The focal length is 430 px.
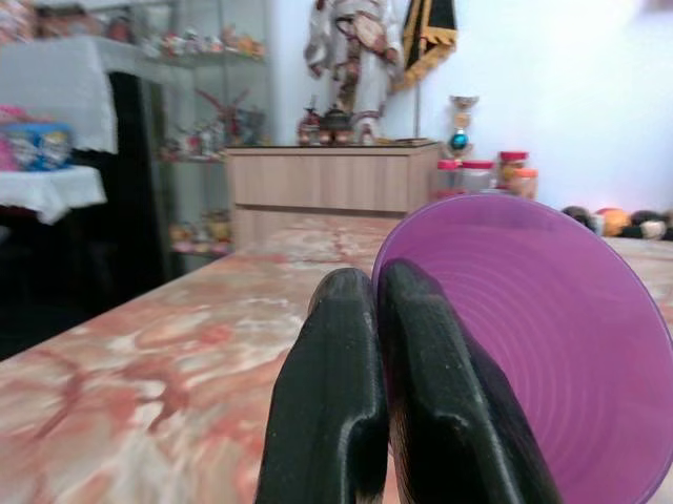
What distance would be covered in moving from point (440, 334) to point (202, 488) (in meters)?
0.238

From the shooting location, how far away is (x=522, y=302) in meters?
0.129

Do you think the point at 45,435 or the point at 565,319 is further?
the point at 45,435

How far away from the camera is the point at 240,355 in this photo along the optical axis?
0.394 meters

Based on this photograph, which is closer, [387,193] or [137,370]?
[137,370]

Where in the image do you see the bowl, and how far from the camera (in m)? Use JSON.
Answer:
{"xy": [536, 335], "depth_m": 0.126}

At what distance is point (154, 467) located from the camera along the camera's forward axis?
25.8cm

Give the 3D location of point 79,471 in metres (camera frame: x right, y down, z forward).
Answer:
(-0.155, 0.130, 0.251)

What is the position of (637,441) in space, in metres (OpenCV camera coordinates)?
(0.068, 0.043, 0.097)

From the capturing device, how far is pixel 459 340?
0.215 feet

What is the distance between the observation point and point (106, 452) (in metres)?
0.267

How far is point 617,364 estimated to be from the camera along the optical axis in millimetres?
110

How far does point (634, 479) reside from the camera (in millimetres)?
93

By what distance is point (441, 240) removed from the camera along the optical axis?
0.126 meters

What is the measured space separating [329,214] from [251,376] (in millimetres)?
876

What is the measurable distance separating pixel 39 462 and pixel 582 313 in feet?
1.002

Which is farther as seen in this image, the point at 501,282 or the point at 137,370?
the point at 137,370

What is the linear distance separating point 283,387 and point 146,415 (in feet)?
0.953
